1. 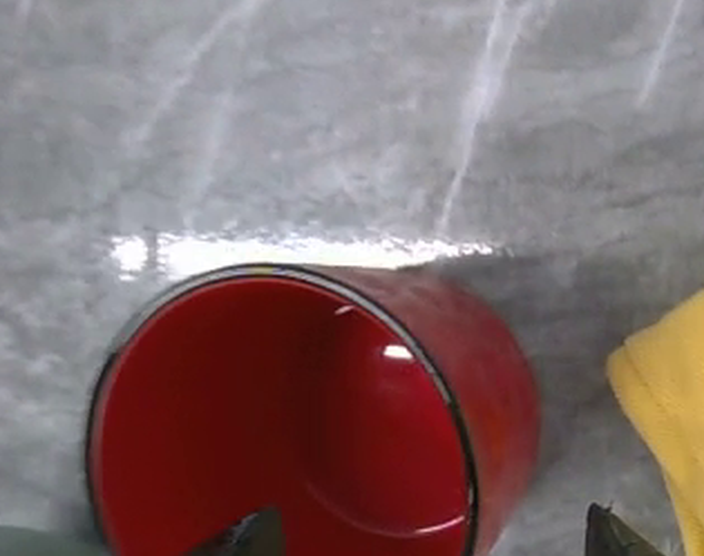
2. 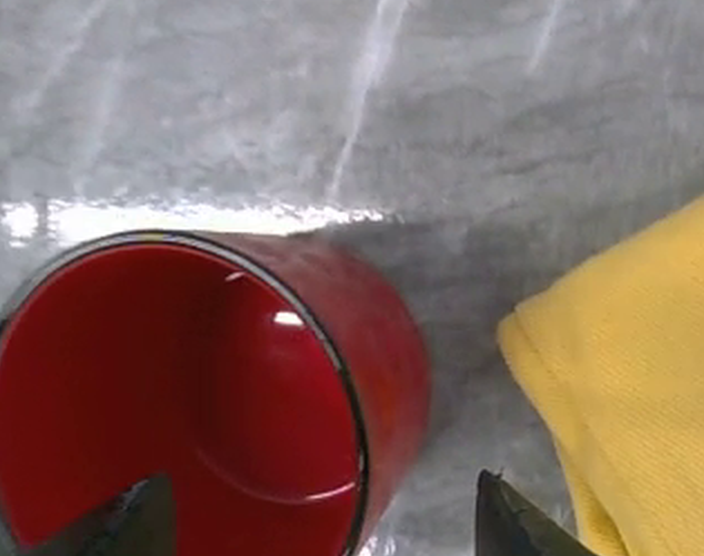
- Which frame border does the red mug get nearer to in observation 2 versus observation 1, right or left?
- Left
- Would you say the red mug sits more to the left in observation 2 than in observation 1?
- Yes
